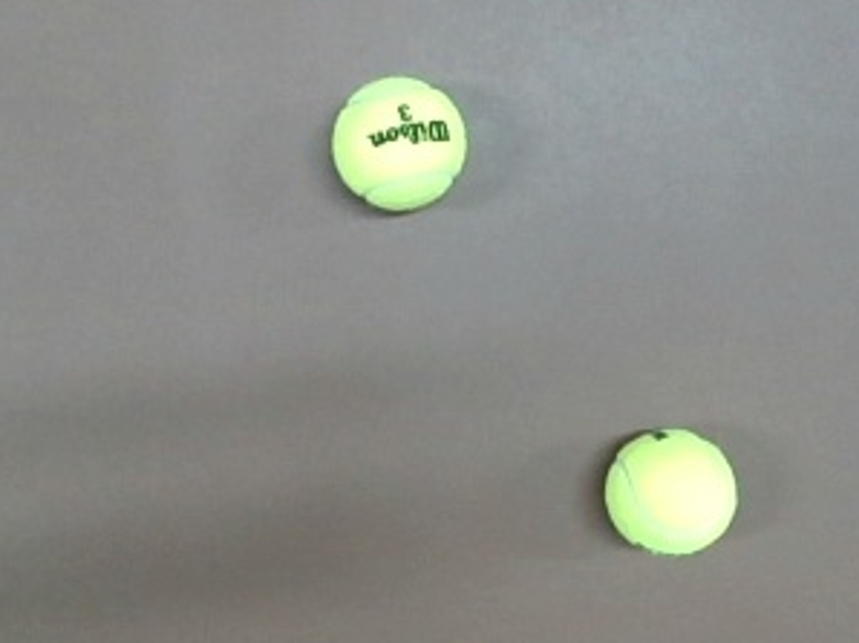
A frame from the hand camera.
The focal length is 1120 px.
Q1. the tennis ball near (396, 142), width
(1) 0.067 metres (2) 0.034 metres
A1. 1

